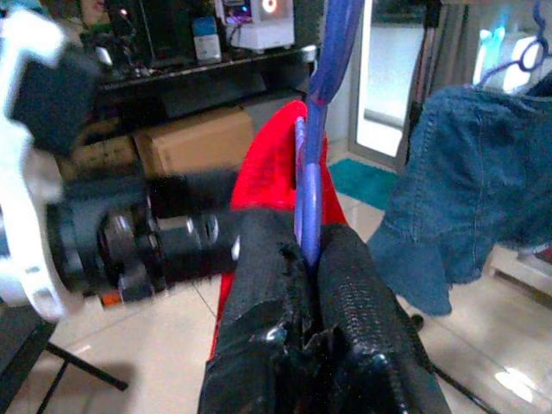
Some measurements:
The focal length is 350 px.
Of the two, pixel column 105, row 232 and pixel column 326, row 278, which one is farther back? When pixel column 105, row 232 and pixel column 326, row 278 are compared by camera distance, the farther is pixel column 105, row 232.
Which is nearer to us in this shot, pixel column 332, row 54 or pixel column 427, row 222? For pixel column 332, row 54 versus pixel column 427, row 222, closer to the camera is pixel column 332, row 54.
In terms of distance from the camera, does pixel column 537, row 297 exceed pixel column 110, row 276? yep
From the camera, how far is pixel column 526, row 274 (metres)? From where the picture was taken, pixel column 526, row 274 is about 1.018 m away.
Give the 3D distance separating pixel column 326, row 278 and pixel column 332, row 54. [metres] The distance from pixel column 326, row 278 to pixel column 332, row 54 is 0.044 m.
